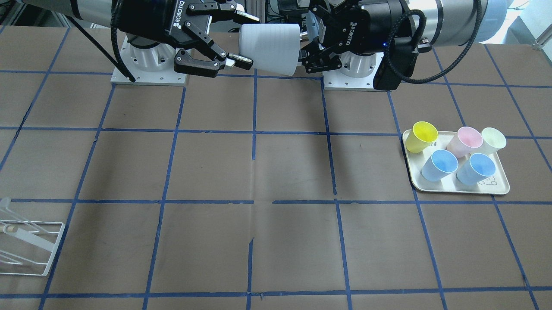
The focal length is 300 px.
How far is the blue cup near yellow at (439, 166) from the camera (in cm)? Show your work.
Edges: (428, 180), (450, 153)
Physical size: about 9.9 cm
Size in the image = sqrt((450 - 428)^2 + (180 - 153)^2) = 35 px
Depth = focal length * physical size / size in the image = 300 * 9.9 / 35 = 84.9 cm
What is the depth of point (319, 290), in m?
0.74
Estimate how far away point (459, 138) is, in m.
0.91
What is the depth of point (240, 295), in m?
0.73
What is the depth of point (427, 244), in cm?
81.1
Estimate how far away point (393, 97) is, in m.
1.07
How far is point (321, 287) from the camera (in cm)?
74.6
